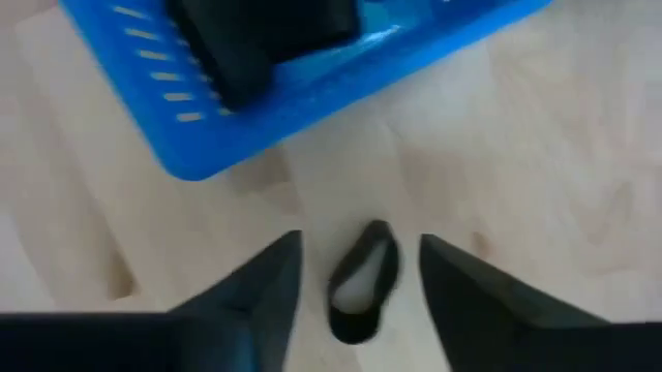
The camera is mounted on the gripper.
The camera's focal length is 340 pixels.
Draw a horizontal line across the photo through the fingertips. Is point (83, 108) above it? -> Yes.
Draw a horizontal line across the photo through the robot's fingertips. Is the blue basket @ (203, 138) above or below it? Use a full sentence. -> In the photo, the blue basket @ (203, 138) is above the robot's fingertips.
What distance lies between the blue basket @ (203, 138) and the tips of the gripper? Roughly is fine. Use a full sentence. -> The distance from the fingertips to the blue basket is 6 cm.
